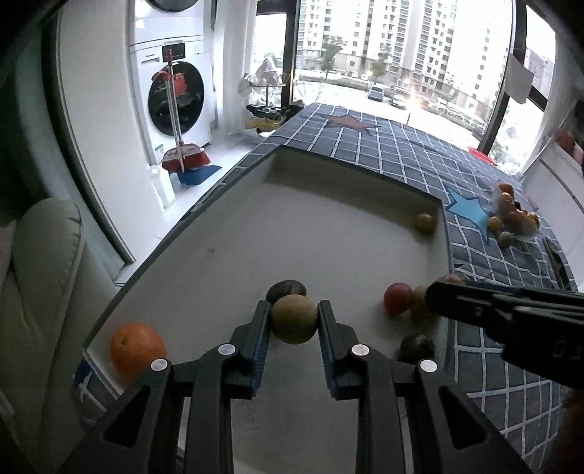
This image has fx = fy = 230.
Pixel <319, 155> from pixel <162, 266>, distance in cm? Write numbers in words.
twenty centimetres
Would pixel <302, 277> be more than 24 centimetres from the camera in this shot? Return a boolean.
false
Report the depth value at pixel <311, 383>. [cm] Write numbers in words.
twelve centimetres
